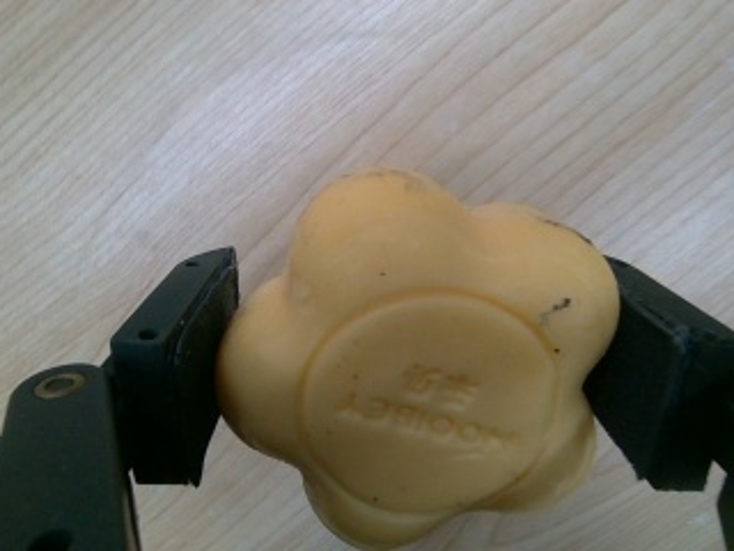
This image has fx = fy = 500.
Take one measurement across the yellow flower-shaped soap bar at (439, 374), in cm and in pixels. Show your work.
Actual size ≈ 5.3 cm
Opposite edges: (236, 316), (591, 419)
Apparent size = √((591 − 236)² + (419 − 316)²) = 370 px
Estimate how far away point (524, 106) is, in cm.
13.4
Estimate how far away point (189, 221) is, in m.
0.14
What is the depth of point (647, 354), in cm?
6.8
